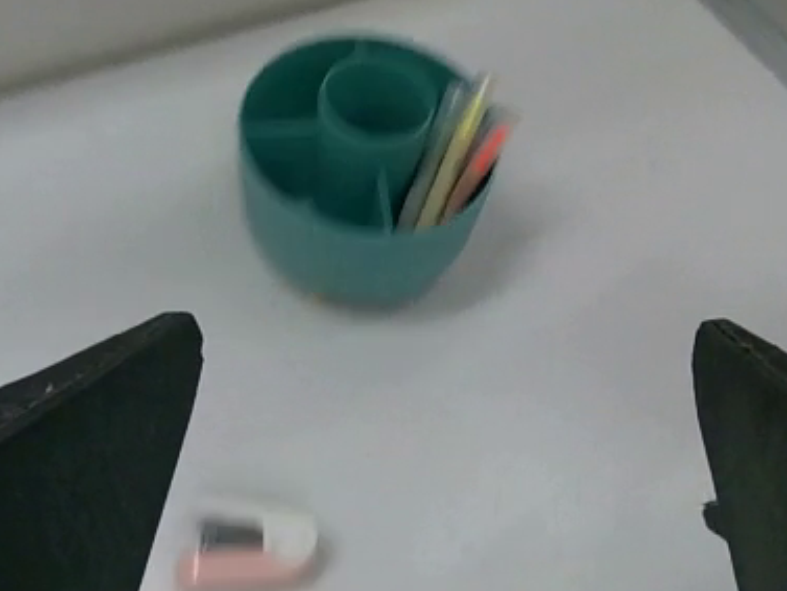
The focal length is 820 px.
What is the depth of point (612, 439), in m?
0.490
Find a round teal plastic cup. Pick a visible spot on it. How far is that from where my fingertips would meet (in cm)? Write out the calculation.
Where the fingertips would meet: at (441, 331), depth ≈ 14.9 cm
Round teal plastic cup: at (339, 109), depth ≈ 47.2 cm
Forward = object depth - fingertip depth = 47.2 - 14.9 = 32.3 cm
Right of the fingertips ≈ -7.1 cm
Down from the fingertips ≈ -9.1 cm
Total distance = √(forward² + right² + down²) = √(32.3² + (-7.1)² + (-9.1)²) = 34.3 cm
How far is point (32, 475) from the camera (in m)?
0.095
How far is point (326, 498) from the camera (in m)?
0.437
